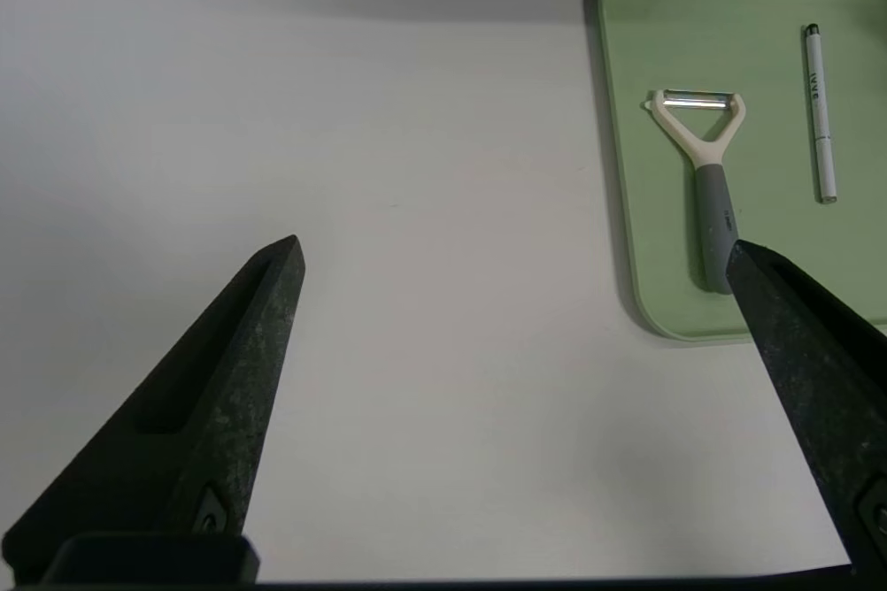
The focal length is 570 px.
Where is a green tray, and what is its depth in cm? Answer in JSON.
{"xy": [700, 23], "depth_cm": 41.1}
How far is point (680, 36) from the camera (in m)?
0.406
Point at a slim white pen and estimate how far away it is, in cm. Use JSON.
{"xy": [822, 138], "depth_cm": 40.0}
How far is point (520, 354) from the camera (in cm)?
34.2
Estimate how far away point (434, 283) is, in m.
0.342
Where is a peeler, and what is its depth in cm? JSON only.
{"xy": [705, 151], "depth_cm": 37.6}
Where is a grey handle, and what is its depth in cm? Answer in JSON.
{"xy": [712, 194], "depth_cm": 36.4}
